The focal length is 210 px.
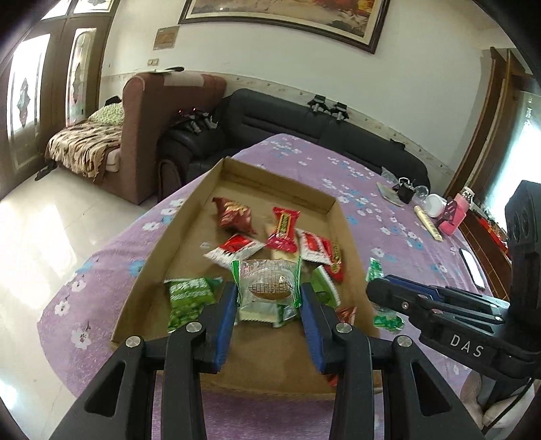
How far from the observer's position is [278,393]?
0.127 m

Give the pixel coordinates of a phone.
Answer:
(471, 267)

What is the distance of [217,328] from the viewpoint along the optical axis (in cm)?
7.9

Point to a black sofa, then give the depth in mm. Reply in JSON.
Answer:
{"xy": [304, 125], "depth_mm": 1386}

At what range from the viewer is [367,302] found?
0.189 metres

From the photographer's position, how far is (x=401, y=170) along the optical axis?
1.362 m

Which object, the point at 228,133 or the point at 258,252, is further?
the point at 228,133

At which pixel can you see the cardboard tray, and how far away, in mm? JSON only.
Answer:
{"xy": [189, 216], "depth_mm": 224}

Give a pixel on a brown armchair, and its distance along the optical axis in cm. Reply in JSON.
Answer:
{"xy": [145, 128], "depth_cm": 96.1}

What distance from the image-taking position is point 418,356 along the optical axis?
0.174ft

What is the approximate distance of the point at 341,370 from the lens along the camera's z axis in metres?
0.062

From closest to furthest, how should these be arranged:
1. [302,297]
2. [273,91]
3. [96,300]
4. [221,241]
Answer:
[302,297] < [96,300] < [221,241] < [273,91]

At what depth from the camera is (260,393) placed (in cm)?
12.3

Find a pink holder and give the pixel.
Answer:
[456,213]

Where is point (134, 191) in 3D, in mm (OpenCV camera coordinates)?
(-903, -287, 1183)

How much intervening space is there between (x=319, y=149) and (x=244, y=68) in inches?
56.05

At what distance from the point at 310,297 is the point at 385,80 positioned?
194.7 cm

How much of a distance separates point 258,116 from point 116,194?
123.7 cm

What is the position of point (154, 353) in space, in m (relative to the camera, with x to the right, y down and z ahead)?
(-0.044, 0.047, 0.063)

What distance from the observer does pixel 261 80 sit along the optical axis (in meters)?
1.454

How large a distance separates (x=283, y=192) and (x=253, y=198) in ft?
0.170

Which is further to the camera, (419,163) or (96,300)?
(419,163)
